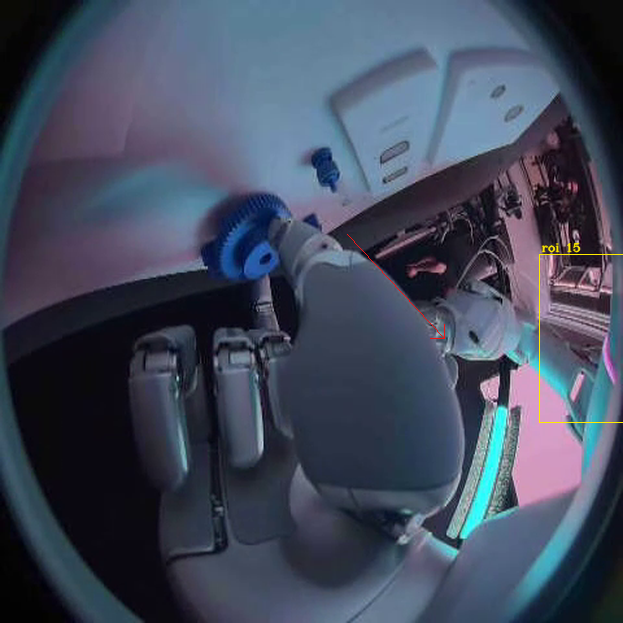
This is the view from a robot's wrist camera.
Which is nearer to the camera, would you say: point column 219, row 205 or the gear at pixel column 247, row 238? point column 219, row 205
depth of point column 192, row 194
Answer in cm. 7.2 centimetres
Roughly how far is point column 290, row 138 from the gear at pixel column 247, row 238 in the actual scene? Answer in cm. 6.9 centimetres
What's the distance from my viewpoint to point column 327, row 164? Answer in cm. 8.9 centimetres
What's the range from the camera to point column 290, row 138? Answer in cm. 7.0 centimetres
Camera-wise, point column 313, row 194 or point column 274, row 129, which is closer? point column 274, row 129
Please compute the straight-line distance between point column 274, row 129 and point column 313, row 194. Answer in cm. 7.3 centimetres
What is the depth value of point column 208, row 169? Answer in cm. 6.4 centimetres
